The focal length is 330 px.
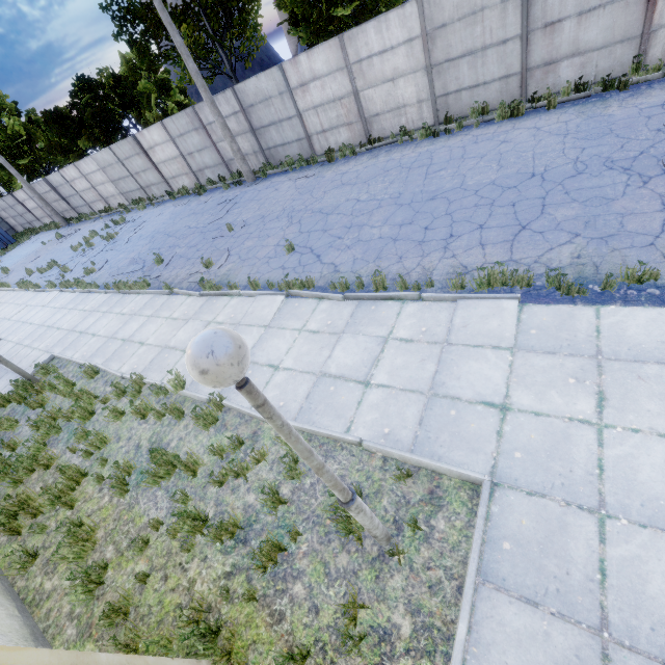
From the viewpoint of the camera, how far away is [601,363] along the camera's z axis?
14.2 ft

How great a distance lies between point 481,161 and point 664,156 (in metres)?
3.90

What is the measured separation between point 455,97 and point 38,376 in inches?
649

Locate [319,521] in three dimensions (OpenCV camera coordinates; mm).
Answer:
(-166, 2413, 4254)

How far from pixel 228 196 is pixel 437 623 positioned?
57.9 ft

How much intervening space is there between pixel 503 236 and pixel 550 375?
3.52 meters

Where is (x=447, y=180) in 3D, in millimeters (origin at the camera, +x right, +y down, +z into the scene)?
(3251, -4310, 9414)

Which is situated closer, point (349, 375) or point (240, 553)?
point (240, 553)

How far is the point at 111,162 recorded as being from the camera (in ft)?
73.7

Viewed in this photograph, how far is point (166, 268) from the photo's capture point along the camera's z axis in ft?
42.0

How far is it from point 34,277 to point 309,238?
19.9 metres

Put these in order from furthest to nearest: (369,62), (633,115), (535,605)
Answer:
(369,62) > (633,115) > (535,605)

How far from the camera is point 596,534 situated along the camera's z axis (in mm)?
3223

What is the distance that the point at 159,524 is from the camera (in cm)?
502

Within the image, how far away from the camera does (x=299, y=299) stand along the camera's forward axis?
313 inches

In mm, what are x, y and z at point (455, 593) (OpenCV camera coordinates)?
(1222, 2593, 3299)

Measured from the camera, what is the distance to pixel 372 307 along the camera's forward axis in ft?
22.3

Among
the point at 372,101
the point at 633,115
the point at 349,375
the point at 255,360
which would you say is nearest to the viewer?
the point at 349,375

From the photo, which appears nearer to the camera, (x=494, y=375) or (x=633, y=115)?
(x=494, y=375)

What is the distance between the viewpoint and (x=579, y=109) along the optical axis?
945cm

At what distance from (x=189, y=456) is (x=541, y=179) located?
9.53 metres

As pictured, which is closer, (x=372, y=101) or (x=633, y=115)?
(x=633, y=115)

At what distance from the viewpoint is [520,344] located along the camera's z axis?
496cm
